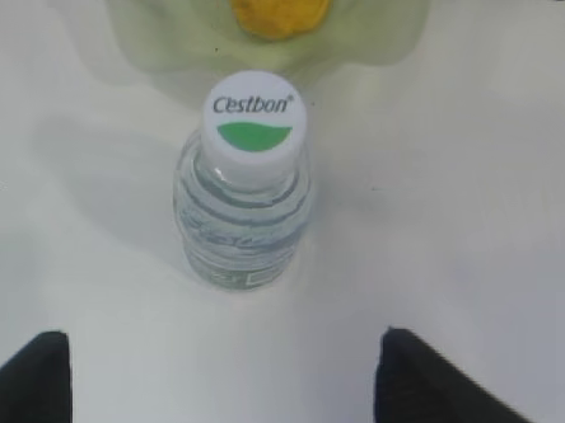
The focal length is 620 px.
Specify the displacement of the fingertips to the bottle near (243, 196), resolved along the gripper's left-right, up-down and forward-back axes. Measure in m. A rough figure will do. Number only. Use signs: + is right and down and forward.
=> [0.01, -0.01, 0.09]
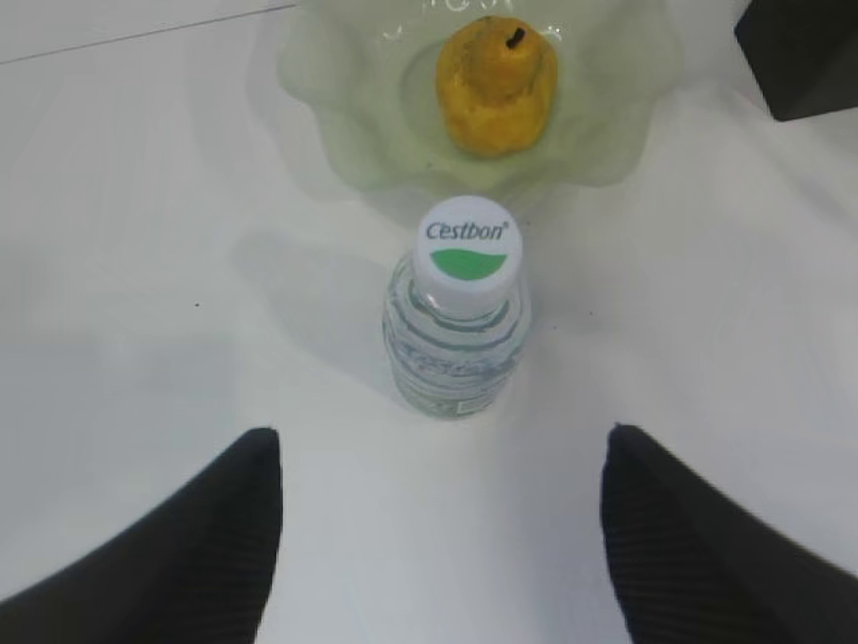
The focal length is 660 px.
Specify the displacement of the fingertips to the bottle near (457, 305), resolved along the gripper's left-right, up-down and forward-back axes. Measure in m. A rough figure will do. Number only. Count right and down and forward as positive.
=> [0.01, 0.00, 0.08]
